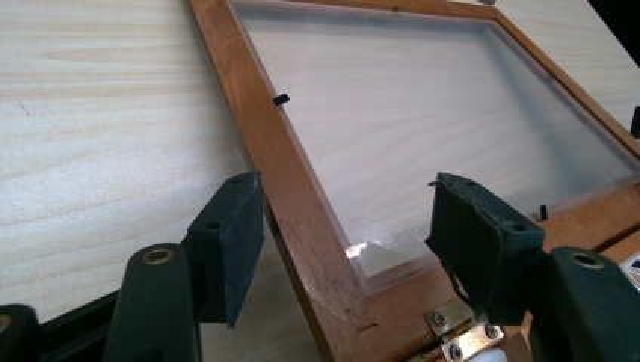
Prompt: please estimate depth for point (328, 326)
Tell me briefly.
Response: I'd estimate 87 mm.

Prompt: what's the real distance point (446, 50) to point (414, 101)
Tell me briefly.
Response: Looks like 74 mm.

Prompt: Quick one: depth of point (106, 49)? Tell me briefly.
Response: 144 mm or so.

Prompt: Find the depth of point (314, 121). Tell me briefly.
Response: It's roughly 173 mm from the lens.

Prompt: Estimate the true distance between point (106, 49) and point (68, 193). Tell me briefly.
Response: It's about 69 mm.

